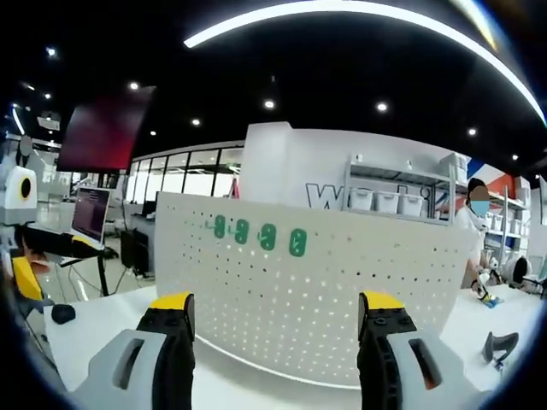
Query: What's the depth to the surface at (x=305, y=330)? Use mm.
Result: 268
Query: What's the depth to the surface at (x=263, y=81)? Use mm.
Result: 2210
Query: What's the depth to the surface at (x=363, y=133)? Use mm.
Result: 2456
Query: What's the depth to the surface at (x=230, y=307)? Use mm.
Result: 323
Query: What's the depth to the surface at (x=138, y=209)? Use mm.
Result: 3732
Query: What's the depth to the surface at (x=343, y=317)? Use mm.
Result: 248
Query: Estimate the distance between the camera and the surface at (x=184, y=242). Use mm.
Result: 372
